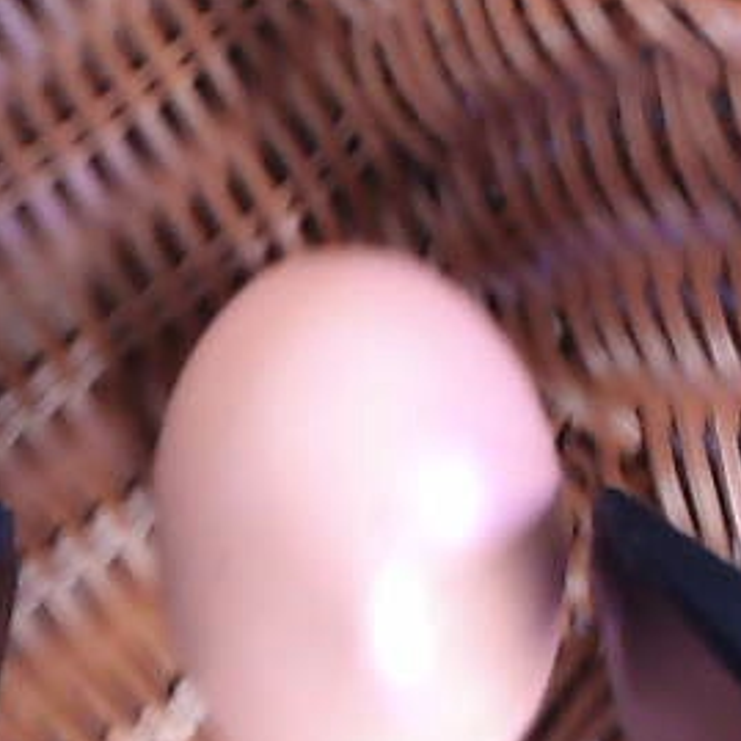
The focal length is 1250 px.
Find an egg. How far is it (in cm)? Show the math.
Location: (356, 475)
Endpoints: (160, 562), (563, 520)
Apparent size = √((563 - 160)² + (562 - 520)²) = 405 px
Actual size ≈ 4.3 cm
Distance from the camera = focal length · actual size / apparent size = 1250 · 4.3 / 405 = 13.3 cm
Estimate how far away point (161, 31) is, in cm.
15.6
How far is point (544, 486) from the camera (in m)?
0.128
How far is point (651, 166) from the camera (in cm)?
13.4
